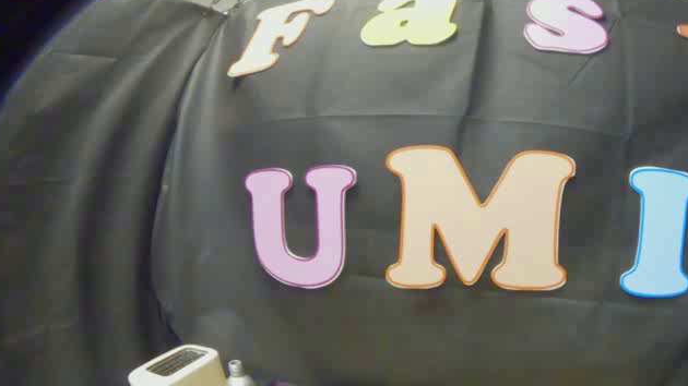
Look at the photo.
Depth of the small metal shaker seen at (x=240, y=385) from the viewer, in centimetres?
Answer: The distance between the lens and the small metal shaker seen at (x=240, y=385) is 57.2cm.
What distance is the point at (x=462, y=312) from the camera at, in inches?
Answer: From the viewpoint of this photo, the point at (x=462, y=312) is 25.0in away.
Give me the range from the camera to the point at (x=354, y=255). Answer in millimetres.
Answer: The point at (x=354, y=255) lies at roughly 744mm from the camera.
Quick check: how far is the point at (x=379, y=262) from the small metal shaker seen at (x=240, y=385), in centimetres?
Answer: The actual distance between the point at (x=379, y=262) and the small metal shaker seen at (x=240, y=385) is close to 39.9cm.
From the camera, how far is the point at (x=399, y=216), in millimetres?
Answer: The point at (x=399, y=216) is at a depth of 709mm.
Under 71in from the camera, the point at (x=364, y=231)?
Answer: Yes.
